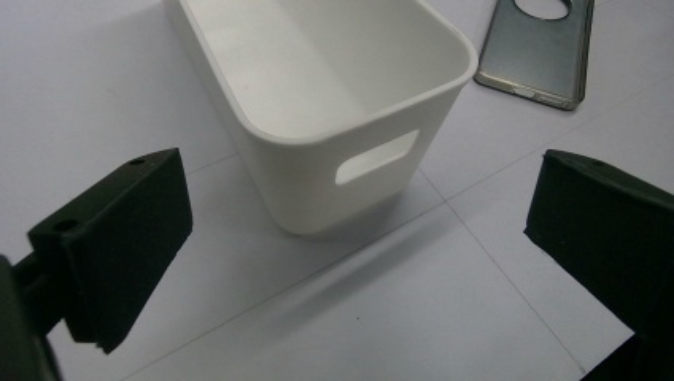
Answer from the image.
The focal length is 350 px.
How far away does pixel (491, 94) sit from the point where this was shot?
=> About 25.7 centimetres.
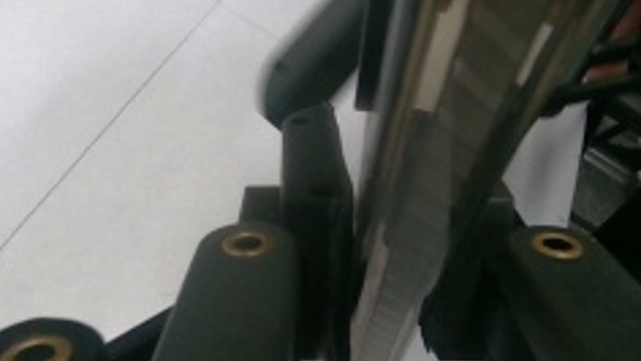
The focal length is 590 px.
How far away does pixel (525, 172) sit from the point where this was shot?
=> About 29.8 centimetres.
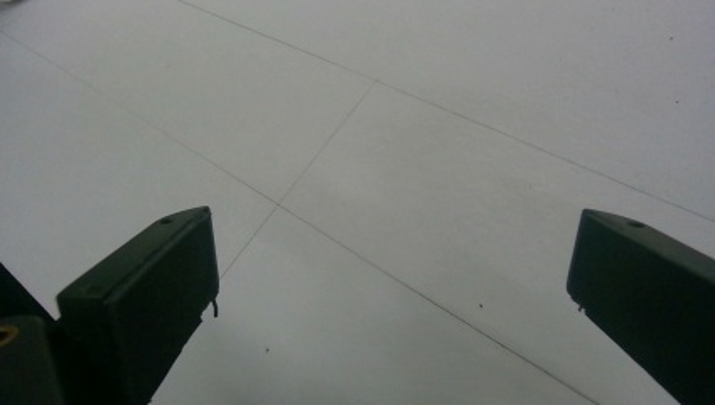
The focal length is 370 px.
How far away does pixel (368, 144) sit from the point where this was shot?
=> About 19.8 centimetres.
